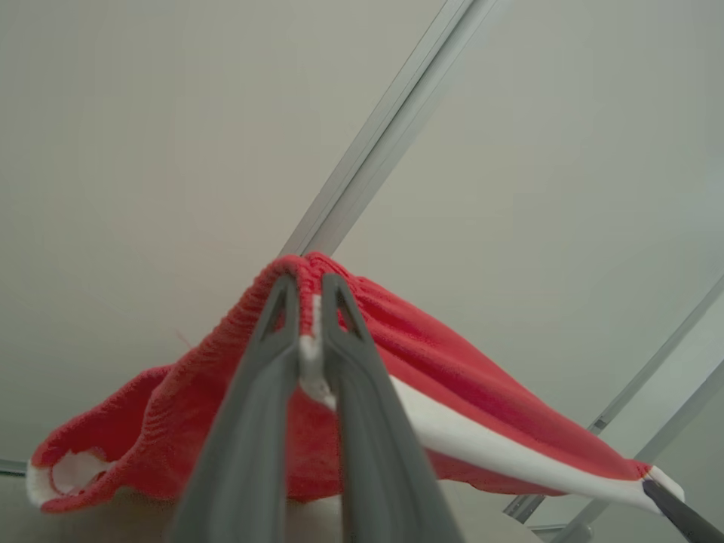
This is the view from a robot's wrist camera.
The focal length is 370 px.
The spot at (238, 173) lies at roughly 14.8 in from the camera.
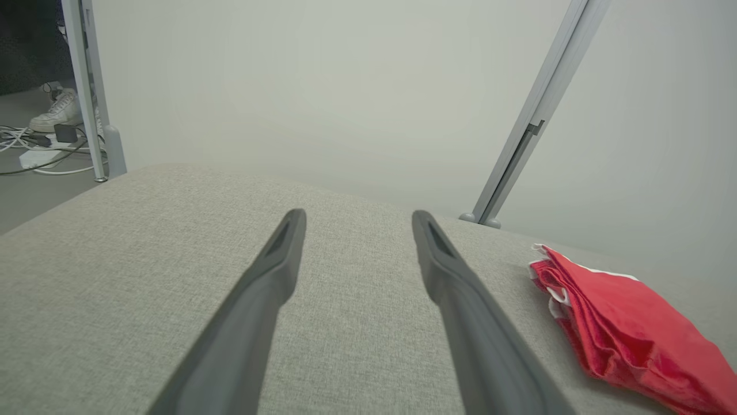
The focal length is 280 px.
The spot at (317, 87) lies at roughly 24.5 in from the camera.
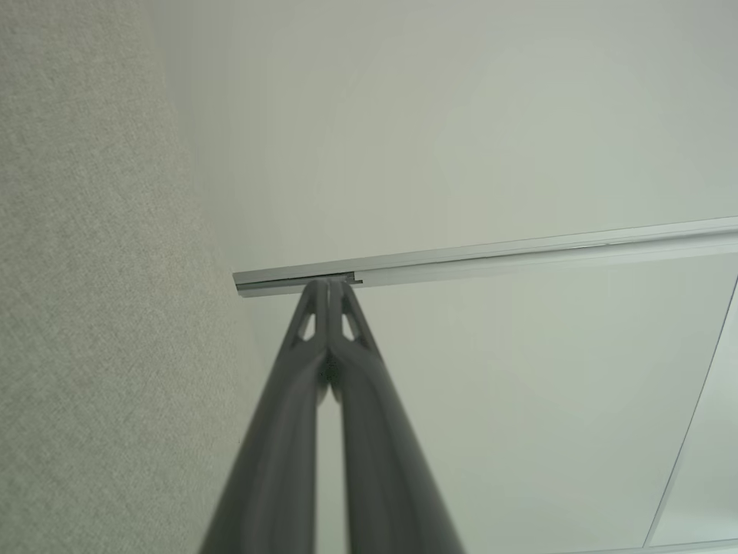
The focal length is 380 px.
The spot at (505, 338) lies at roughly 31.0 in from the camera.
